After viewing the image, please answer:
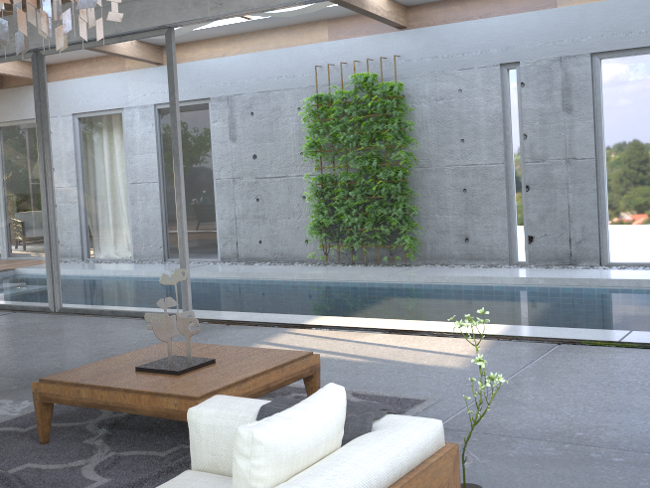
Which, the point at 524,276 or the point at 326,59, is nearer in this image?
the point at 524,276

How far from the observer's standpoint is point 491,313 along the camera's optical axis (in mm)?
8101

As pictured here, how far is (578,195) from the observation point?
10401 millimetres

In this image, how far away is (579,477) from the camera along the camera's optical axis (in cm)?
375

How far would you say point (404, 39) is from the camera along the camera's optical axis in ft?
37.2

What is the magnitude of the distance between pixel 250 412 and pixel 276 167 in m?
9.61

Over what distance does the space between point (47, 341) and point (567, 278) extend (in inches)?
213

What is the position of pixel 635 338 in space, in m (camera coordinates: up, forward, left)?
(-0.68, 6.42, -2.23)

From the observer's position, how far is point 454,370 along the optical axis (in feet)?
18.9

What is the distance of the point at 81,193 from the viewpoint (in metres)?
8.88

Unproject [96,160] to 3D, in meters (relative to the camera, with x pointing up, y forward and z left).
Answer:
(0.83, 8.72, 2.28)

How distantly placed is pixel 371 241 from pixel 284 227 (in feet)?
5.00

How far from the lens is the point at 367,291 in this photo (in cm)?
993

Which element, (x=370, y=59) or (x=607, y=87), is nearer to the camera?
(x=607, y=87)

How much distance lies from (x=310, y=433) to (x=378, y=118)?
9205 millimetres

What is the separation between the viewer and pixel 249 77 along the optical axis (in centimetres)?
1267

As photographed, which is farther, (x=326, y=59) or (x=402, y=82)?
(x=326, y=59)

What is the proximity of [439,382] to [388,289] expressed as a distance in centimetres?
453

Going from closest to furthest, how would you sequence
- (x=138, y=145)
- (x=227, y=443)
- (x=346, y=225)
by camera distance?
1. (x=227, y=443)
2. (x=138, y=145)
3. (x=346, y=225)

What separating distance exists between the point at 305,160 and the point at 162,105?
4015 millimetres

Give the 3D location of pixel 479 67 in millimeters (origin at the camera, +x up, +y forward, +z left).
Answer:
(2190, 10859, -1913)

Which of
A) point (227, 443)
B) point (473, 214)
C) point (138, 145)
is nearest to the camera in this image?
point (227, 443)

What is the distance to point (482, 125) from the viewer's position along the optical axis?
1092cm
